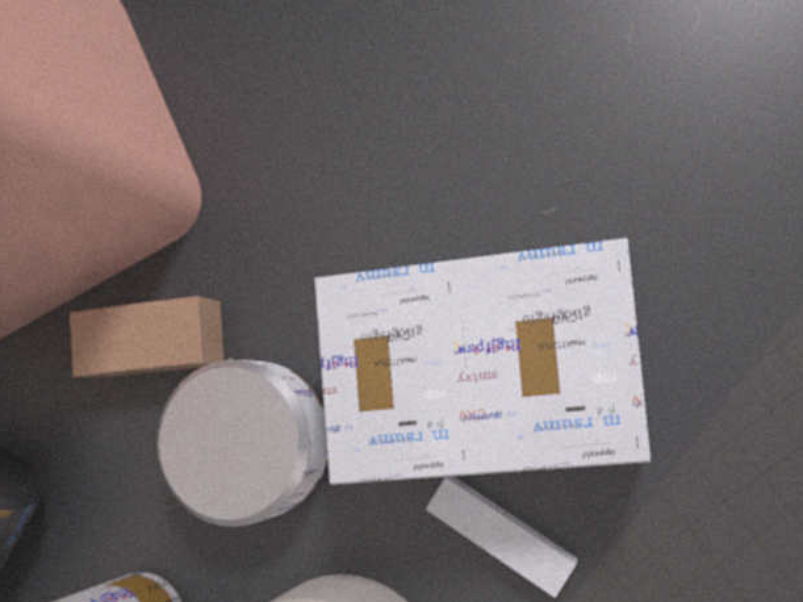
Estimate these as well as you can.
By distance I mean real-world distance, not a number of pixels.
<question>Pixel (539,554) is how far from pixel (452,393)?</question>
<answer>9.6 cm</answer>
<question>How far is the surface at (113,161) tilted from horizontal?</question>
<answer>90 degrees</answer>
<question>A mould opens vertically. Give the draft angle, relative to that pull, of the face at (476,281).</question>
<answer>90 degrees</answer>
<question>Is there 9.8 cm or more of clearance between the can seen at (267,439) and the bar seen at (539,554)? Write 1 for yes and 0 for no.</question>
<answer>0</answer>
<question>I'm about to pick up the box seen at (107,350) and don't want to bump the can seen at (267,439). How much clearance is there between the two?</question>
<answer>0.4 cm</answer>
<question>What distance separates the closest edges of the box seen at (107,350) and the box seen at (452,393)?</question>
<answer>8.1 cm</answer>
